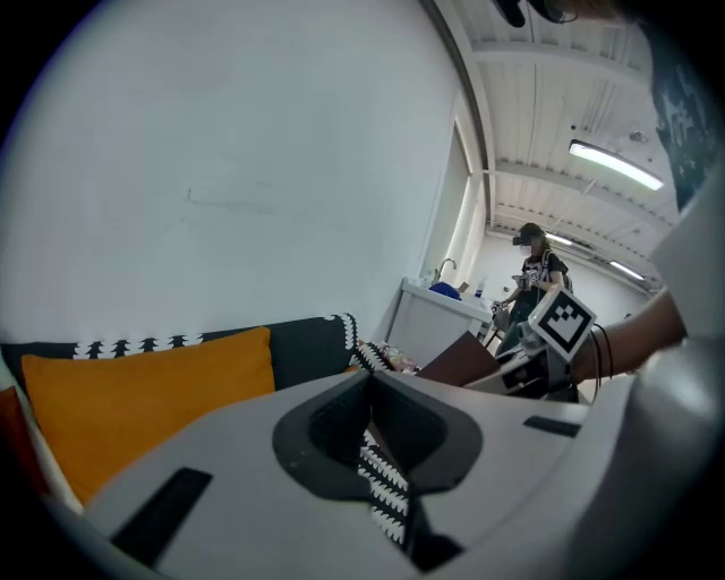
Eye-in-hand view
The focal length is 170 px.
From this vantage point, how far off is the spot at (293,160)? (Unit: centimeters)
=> Around 33.8 cm.
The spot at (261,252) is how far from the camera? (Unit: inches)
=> Around 14.3 in.
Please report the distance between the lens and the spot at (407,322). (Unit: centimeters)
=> Around 98.3 cm.
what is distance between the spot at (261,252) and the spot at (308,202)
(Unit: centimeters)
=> Around 17.8 cm.
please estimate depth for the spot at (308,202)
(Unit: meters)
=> Around 0.411 m.
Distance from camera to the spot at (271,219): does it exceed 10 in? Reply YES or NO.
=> YES.
